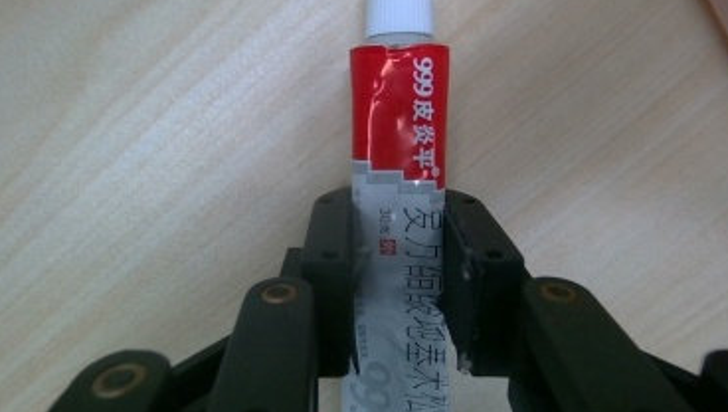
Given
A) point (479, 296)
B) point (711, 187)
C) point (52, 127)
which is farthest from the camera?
point (711, 187)

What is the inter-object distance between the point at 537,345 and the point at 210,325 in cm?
8.1

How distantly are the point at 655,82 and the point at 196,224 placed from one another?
0.405ft

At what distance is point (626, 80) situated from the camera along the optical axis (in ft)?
0.364

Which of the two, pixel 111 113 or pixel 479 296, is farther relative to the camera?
pixel 111 113

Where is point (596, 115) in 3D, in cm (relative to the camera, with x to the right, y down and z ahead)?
(6.0, -2.3, 11.2)

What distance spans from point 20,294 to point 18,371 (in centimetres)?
2.1

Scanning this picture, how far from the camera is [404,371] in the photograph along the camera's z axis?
0.091m

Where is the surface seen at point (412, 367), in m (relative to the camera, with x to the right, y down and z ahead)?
(0.010, 0.034, 0.091)

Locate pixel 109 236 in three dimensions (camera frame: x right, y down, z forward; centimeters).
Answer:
(-6.3, 0.8, 10.4)

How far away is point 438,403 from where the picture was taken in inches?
3.61

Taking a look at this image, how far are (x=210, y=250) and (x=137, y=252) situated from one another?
0.059 feet

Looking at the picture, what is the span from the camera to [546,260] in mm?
118

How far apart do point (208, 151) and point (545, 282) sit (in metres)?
0.079

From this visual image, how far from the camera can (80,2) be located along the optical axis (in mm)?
94

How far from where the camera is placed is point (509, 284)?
0.074m

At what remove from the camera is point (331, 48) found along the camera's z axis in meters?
0.102

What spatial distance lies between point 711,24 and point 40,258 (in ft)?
0.588

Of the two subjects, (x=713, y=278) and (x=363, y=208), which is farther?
(x=713, y=278)

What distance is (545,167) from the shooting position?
0.113 metres

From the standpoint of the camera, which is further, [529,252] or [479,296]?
[529,252]

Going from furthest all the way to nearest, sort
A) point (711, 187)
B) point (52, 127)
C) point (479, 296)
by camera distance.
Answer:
point (711, 187)
point (52, 127)
point (479, 296)

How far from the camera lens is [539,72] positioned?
10.8 cm
